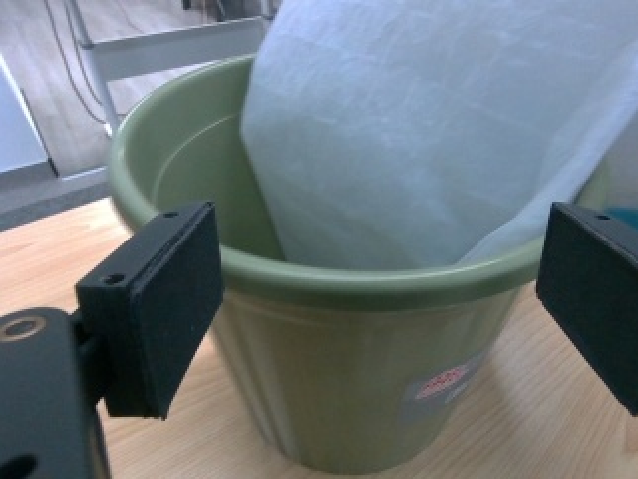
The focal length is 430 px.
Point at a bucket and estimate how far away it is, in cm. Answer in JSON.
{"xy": [351, 348], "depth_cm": 15.9}
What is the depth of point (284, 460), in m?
0.274
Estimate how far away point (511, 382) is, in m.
0.321
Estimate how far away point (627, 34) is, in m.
0.163
